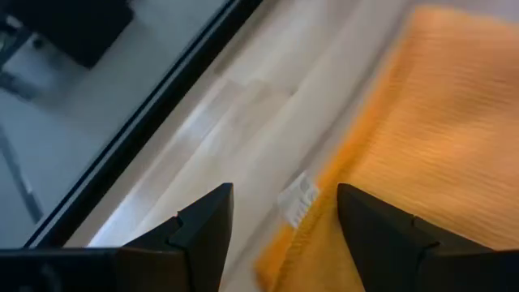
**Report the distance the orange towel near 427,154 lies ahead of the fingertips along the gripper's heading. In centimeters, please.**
2.3 cm

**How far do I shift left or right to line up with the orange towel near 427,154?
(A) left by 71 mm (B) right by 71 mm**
(B) right by 71 mm

